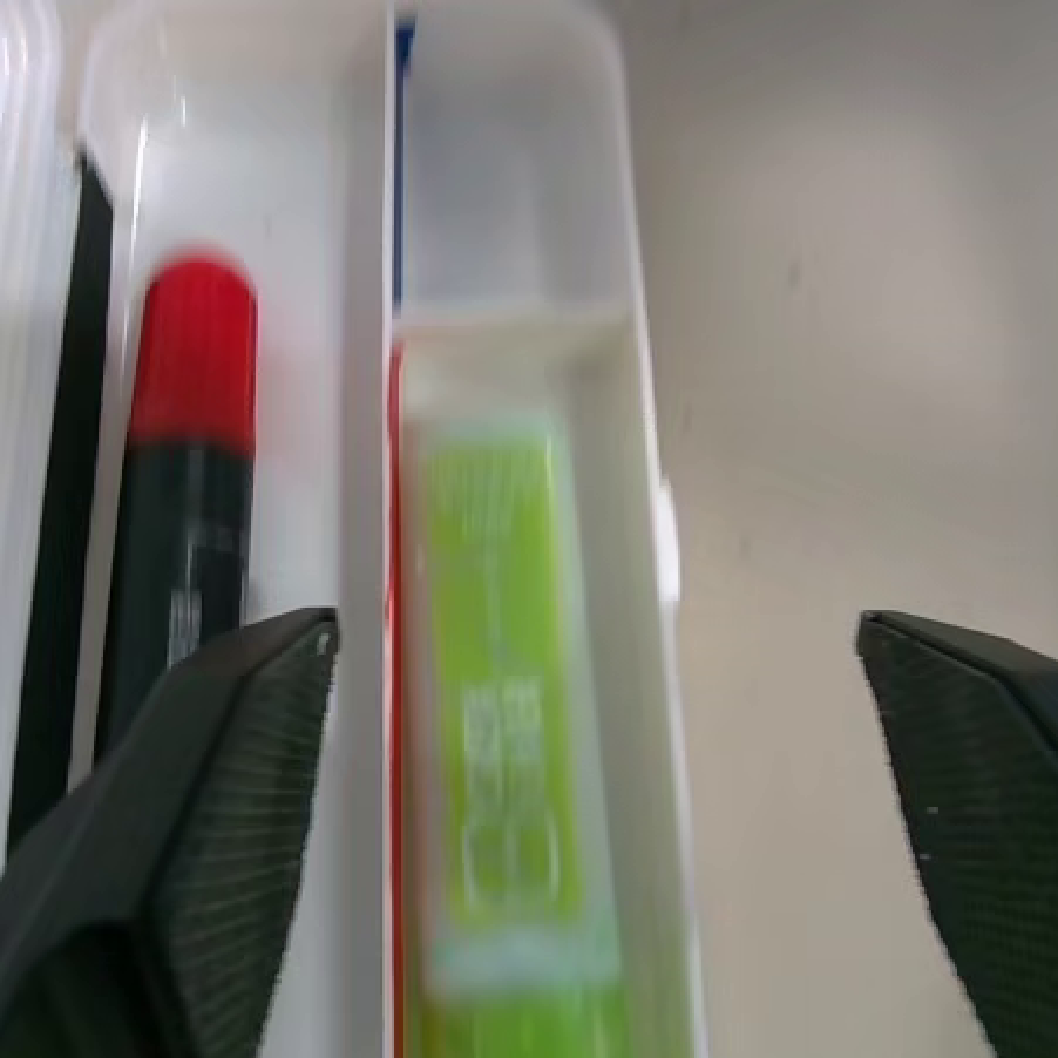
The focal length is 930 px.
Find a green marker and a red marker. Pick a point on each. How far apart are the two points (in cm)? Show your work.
Green marker: at (521, 955), depth ≈ 11.8 cm
Red marker: at (186, 468), depth ≈ 13.0 cm
Gap across the image ≈ 7.9 cm
Depth gap = 13.0 - 11.8 = 1.2 cm
Distance = √(gap across the image² + depth gap²) = √(7.9² + 1.2²) = 8.0 cm
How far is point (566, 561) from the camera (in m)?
0.13
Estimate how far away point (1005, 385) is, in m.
0.15
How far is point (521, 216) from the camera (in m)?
0.16
